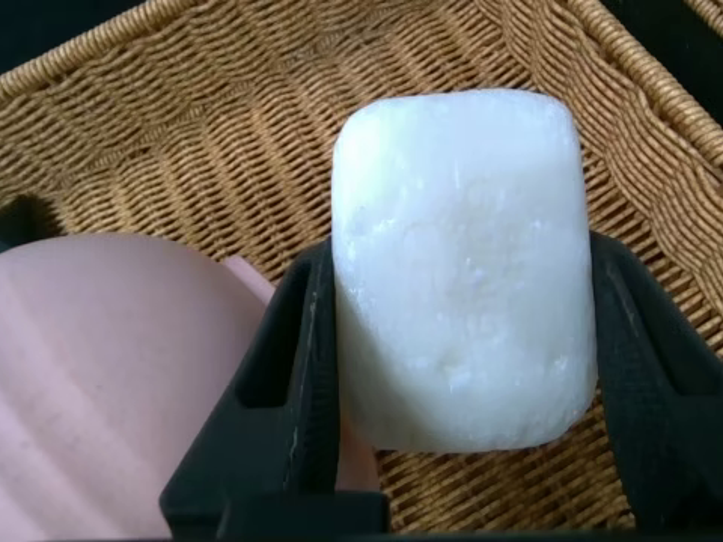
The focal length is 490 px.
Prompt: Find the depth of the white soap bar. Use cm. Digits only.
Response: 11.1

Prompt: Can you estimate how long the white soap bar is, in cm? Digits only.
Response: 8.8

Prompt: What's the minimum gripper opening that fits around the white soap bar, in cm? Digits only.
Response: 6.0

